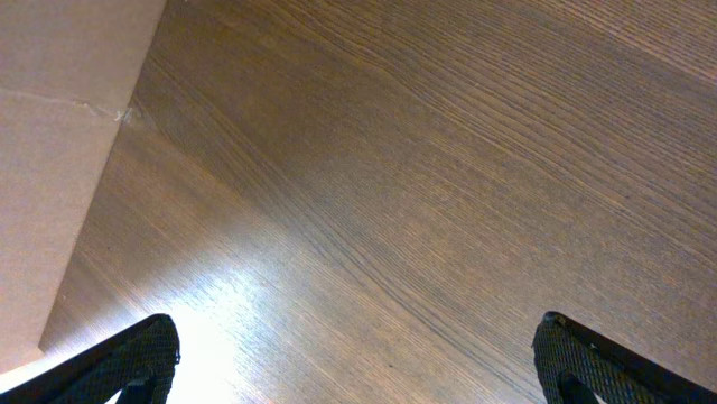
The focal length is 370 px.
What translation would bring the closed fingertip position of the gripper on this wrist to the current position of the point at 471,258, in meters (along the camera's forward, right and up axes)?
(0.215, 0.096, -0.014)

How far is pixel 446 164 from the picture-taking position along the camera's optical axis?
0.312 m

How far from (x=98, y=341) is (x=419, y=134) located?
1.650ft

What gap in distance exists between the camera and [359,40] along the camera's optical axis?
33.1cm

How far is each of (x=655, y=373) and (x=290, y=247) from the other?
0.332 m

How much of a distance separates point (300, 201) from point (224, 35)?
194 mm

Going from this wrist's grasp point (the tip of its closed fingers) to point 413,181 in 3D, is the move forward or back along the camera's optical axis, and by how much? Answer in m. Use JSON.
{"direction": "forward", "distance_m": 0.227}

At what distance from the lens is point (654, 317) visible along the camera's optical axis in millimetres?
268

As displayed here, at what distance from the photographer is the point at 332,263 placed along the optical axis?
1.167 feet

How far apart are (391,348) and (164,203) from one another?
0.304 metres

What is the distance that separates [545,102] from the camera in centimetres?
28.3

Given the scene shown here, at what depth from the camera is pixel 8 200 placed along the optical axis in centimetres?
38.3

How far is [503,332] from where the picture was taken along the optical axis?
30.6 cm

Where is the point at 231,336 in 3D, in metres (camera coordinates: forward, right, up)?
(0.405, -0.144, -0.149)

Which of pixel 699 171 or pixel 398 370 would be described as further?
pixel 398 370

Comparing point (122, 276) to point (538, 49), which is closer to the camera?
point (538, 49)

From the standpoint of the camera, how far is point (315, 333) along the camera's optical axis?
368 mm

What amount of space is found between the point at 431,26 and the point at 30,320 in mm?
632

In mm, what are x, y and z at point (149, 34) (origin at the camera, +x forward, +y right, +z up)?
(407, -238, 190)

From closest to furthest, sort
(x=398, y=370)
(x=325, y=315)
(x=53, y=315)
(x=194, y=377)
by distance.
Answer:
(x=398, y=370) → (x=325, y=315) → (x=194, y=377) → (x=53, y=315)

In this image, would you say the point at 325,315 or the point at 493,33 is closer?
the point at 493,33

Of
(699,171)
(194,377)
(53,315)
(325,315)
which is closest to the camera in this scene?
(699,171)

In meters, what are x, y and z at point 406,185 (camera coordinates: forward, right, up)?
(0.325, 0.041, 0.015)

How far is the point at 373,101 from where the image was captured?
33.0cm

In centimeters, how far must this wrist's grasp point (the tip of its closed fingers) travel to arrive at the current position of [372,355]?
27.7

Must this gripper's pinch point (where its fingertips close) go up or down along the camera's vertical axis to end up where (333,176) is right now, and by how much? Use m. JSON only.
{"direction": "up", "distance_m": 0.059}

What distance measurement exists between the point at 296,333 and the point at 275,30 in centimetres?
30.7
